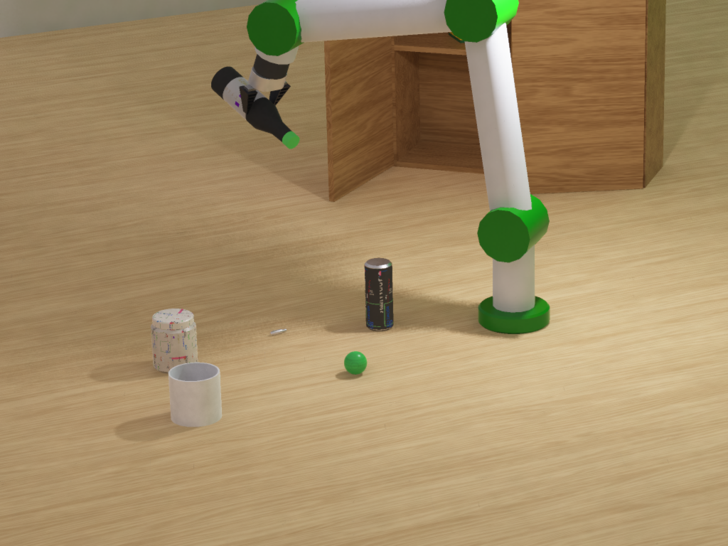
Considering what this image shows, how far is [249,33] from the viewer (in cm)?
450.3

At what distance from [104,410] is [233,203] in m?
1.182

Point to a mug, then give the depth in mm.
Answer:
(195,394), 4108 mm

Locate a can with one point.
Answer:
[379, 294]

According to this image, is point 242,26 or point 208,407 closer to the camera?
point 208,407

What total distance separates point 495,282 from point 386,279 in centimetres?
21.0

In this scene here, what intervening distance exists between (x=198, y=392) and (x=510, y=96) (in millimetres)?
831

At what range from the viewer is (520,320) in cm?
449.5

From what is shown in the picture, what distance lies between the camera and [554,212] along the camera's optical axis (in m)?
5.192

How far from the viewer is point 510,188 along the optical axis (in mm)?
4441

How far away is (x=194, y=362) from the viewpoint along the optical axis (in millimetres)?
4371

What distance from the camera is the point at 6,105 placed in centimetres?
612.7

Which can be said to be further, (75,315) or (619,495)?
(75,315)

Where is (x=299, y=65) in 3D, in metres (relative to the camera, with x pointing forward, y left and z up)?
(6.439, 0.175, 0.567)

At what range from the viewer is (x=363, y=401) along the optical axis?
4217mm

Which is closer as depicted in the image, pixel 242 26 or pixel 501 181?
pixel 501 181

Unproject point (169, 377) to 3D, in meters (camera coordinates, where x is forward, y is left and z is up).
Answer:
(4.127, 0.340, -0.183)

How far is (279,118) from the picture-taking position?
15.109 feet

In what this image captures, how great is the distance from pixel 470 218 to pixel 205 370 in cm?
114.7
